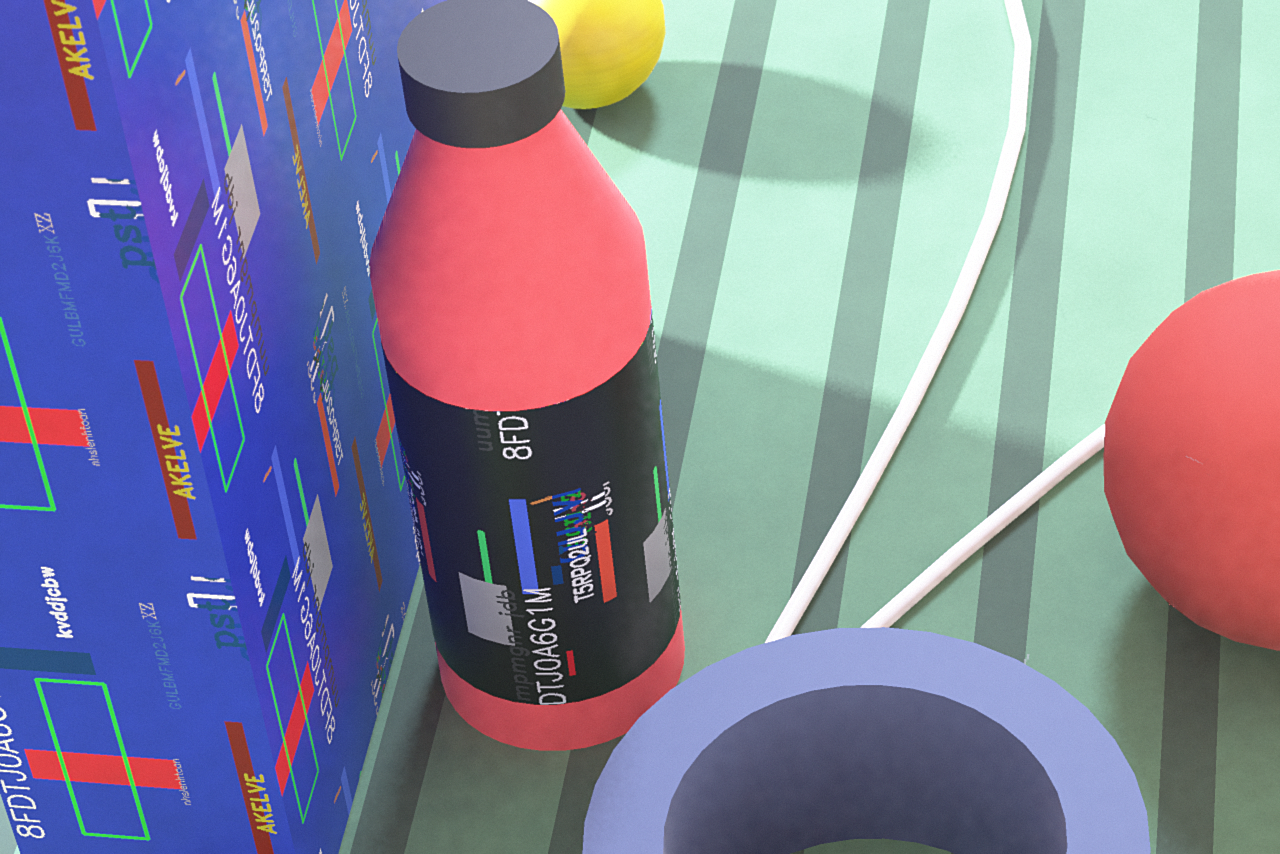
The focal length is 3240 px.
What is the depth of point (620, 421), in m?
0.638
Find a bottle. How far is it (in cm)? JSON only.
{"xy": [525, 391], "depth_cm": 62.0}
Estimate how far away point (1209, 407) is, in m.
0.656
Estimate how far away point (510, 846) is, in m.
0.675
